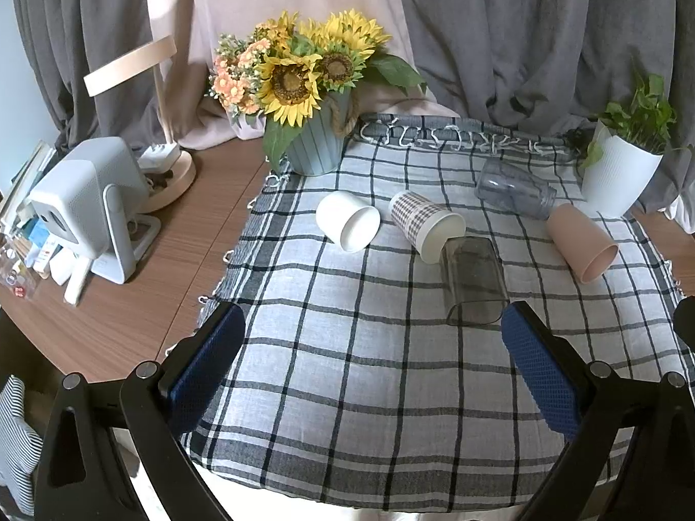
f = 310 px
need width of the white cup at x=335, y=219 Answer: 6.1 cm
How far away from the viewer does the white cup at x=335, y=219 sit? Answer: 37.6 cm
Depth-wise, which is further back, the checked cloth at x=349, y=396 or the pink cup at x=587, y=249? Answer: The pink cup
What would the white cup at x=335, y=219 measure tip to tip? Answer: 8.6 cm
